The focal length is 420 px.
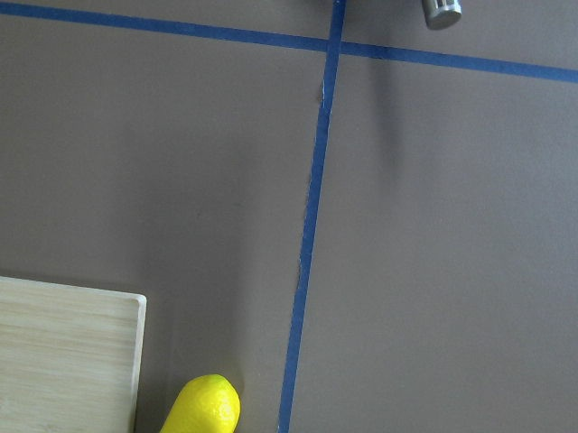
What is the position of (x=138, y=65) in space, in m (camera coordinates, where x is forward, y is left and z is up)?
(0.355, 0.129, 0.128)

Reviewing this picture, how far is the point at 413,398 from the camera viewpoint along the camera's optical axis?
0.360 meters

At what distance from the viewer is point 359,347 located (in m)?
0.359

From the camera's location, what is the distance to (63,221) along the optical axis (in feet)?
1.179

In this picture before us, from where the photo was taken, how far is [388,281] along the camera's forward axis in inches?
14.08

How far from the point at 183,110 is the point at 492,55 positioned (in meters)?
0.265

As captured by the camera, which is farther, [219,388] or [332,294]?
[332,294]

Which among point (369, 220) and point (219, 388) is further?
point (369, 220)

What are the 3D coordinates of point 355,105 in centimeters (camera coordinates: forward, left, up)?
(35.4, -5.5, 9.3)

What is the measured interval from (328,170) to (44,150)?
0.244m

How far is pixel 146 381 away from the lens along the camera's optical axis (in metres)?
0.362

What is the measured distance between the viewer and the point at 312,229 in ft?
1.172

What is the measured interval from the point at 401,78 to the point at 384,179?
8.6 centimetres

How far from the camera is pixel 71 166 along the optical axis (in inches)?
14.11

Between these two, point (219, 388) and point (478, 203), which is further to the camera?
point (478, 203)

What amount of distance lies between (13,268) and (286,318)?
24.0 cm

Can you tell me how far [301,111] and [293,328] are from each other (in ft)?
0.612

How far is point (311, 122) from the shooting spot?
35.4 centimetres

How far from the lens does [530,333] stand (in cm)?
35.7

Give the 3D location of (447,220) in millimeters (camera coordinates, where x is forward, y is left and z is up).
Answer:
(355, -134, -5)

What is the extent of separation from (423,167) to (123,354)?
0.300 m
